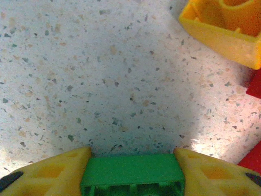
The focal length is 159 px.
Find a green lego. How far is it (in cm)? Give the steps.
Location: (131, 173)
Endpoints: (83, 174), (183, 174)
Apparent size = 183 - 83 = 100 px
Actual size ≈ 4.7 cm
Distance from the camera = focal length × actual size / apparent size = 159 × 4.7 / 100 = 7.5 cm
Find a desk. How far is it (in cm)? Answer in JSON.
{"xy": [102, 81], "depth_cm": 8.1}
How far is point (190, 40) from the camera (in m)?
0.077
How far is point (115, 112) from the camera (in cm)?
8.6
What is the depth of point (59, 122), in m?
0.086
